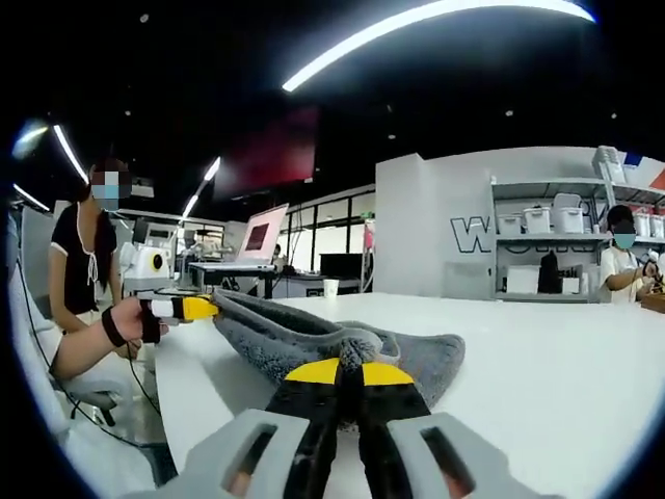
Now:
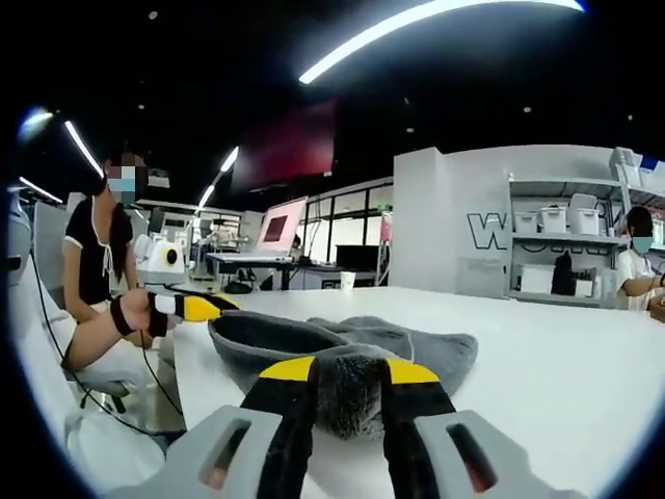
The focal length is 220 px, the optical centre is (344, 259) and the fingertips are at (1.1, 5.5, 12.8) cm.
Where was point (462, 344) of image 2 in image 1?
[449, 345]
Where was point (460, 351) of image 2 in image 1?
[447, 353]
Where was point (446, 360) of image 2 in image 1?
[432, 362]
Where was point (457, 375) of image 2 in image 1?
[444, 378]
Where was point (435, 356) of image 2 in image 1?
[421, 358]
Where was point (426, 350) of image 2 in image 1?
[412, 354]
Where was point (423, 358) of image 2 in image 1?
[408, 361]
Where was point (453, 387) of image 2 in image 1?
[440, 389]
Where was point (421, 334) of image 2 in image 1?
[406, 337]
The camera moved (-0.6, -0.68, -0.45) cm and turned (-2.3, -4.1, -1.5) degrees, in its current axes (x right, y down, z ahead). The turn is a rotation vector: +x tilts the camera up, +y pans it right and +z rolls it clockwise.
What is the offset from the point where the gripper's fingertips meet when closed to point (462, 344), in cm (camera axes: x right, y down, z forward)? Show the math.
In image 1: (449, 345)
Lens distortion: too large to triangulate
Estimated depth ≈ 27.2 cm
Right of the camera ≈ 17.4 cm
Down from the camera ≈ 12.4 cm
From the fingertips = (right, down, depth) − fingertips = (17.4, 12.4, 27.2) − (1.1, 5.5, 12.8) = (16.3, 6.9, 14.4) cm
Between the fingers? no
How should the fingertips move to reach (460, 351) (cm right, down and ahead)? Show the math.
In image 1: (447, 353)
Lens distortion: too large to triangulate
Estimated depth ≈ 25.4 cm
Right of the camera ≈ 16.1 cm
Down from the camera ≈ 12.7 cm
From the fingertips = (right, down, depth) − fingertips = (16.1, 12.7, 25.4) − (1.1, 5.5, 12.8) = (15.0, 7.2, 12.6) cm
Between the fingers? no
